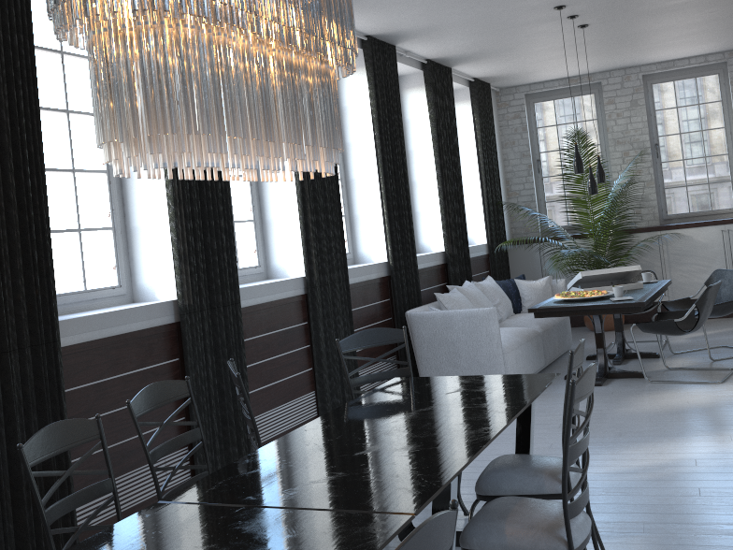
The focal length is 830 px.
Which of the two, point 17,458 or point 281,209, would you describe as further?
point 281,209

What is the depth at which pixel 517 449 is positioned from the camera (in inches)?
149

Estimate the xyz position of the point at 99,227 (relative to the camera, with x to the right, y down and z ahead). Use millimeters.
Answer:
(-1580, -279, 4859)

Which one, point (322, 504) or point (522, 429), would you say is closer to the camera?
point (322, 504)

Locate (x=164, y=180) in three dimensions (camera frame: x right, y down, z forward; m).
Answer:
(-1.21, -0.57, 4.91)

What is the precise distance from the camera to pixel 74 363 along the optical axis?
165 inches

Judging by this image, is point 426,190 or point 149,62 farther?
point 426,190

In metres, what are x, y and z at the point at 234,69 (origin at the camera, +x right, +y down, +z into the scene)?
(-0.35, -0.55, 2.17)

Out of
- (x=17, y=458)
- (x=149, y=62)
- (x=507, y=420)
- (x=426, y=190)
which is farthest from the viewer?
(x=426, y=190)

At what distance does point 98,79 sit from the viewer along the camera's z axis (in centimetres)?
198

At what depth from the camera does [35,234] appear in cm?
392

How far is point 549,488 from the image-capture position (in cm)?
330

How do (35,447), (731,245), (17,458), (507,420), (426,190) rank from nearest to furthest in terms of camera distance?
1. (35,447)
2. (507,420)
3. (17,458)
4. (426,190)
5. (731,245)

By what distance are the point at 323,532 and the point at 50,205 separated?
3036 millimetres

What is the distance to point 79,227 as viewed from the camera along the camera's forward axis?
15.5 feet

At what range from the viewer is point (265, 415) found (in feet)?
18.7

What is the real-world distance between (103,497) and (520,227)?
8184 millimetres

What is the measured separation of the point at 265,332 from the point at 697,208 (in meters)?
7.24

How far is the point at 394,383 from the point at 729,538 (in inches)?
65.3

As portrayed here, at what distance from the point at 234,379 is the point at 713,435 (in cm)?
319

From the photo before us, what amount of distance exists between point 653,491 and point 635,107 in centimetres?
756

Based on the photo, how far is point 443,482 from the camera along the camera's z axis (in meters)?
2.57

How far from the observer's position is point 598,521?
4.05m
